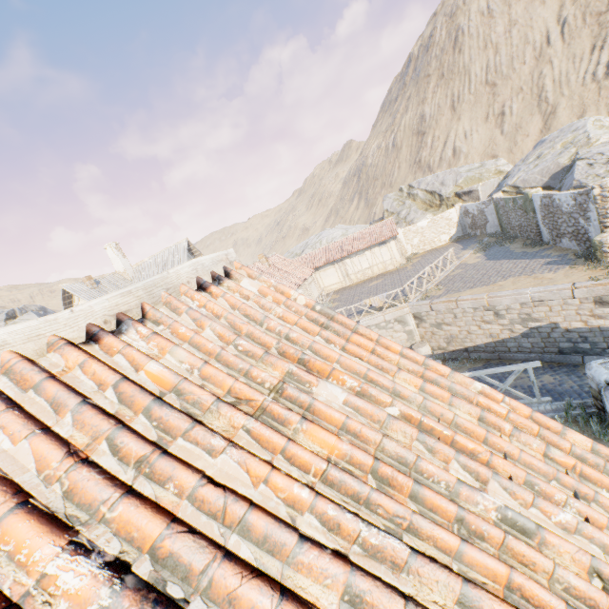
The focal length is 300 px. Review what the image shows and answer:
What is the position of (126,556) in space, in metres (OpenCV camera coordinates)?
(-0.59, 0.83, 1.00)

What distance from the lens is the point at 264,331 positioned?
2299 mm

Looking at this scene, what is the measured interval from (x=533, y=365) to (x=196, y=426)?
8138 mm

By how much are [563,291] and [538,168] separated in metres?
15.1

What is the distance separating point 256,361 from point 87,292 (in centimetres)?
2644

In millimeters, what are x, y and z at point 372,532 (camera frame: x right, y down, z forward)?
(279, 936, 1250)

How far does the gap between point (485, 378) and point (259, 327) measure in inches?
290

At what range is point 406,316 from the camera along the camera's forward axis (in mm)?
18000

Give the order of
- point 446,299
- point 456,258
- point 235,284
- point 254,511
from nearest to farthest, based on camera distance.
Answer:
point 254,511 < point 235,284 < point 446,299 < point 456,258

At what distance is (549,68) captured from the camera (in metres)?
43.5

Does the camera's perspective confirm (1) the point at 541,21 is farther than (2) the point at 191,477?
Yes

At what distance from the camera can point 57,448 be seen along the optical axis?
3.80 ft

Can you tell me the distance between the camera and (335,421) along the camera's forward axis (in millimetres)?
1731

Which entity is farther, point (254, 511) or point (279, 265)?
point (279, 265)

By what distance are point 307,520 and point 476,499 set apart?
931 mm

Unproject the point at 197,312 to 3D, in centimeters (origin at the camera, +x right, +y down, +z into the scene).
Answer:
(-76, 6, 215)

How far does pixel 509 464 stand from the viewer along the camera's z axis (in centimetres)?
186

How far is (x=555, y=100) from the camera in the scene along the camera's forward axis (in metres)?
40.2

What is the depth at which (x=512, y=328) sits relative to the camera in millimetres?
14188

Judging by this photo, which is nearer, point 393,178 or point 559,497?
point 559,497

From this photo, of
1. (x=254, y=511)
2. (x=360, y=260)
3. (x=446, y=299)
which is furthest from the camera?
(x=360, y=260)

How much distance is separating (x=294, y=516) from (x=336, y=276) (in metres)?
30.5

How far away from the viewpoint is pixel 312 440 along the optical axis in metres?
1.59
